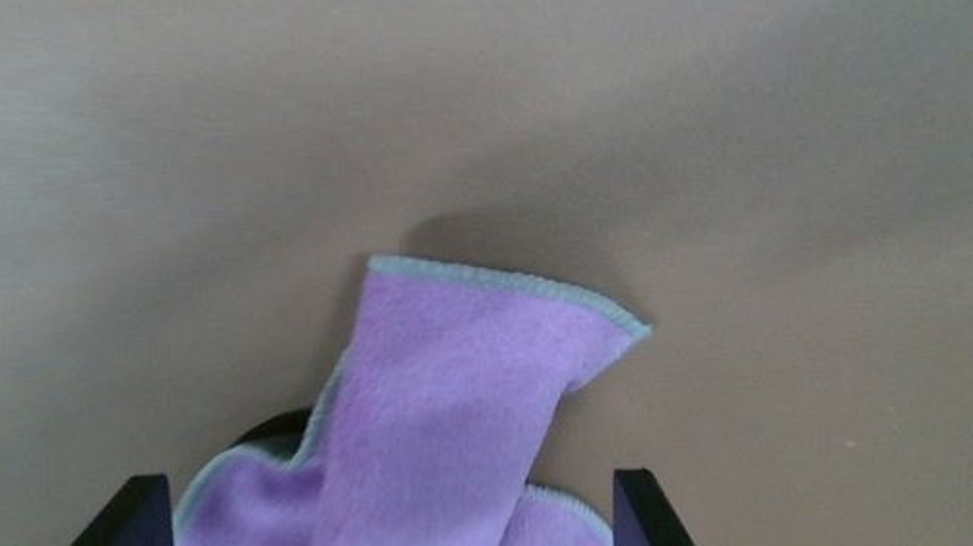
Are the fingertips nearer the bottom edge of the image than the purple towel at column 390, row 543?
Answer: no
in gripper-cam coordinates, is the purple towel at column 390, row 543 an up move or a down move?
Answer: down
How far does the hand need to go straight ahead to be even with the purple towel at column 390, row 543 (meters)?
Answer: 0.044
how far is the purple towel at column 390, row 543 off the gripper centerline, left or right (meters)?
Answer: 0.004 left
